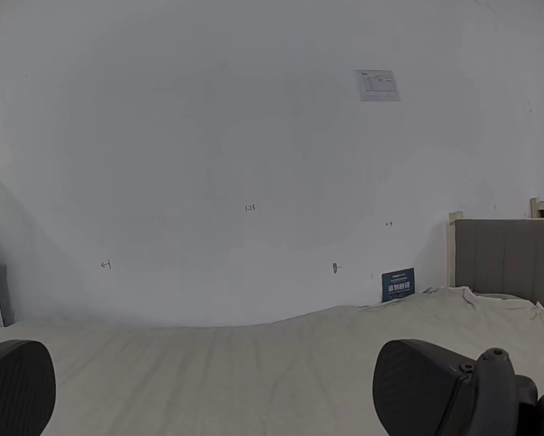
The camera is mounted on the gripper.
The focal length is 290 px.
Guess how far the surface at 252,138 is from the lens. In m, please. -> Approximately 1.17 m.
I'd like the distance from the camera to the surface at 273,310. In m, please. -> Approximately 1.18 m.
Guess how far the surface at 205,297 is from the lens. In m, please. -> Approximately 1.14 m.
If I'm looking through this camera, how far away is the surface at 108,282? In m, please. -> Approximately 1.10 m.
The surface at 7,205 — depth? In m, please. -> Approximately 1.02 m.
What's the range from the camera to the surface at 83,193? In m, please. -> Approximately 1.08 m.
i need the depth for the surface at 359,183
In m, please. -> Approximately 1.23 m.
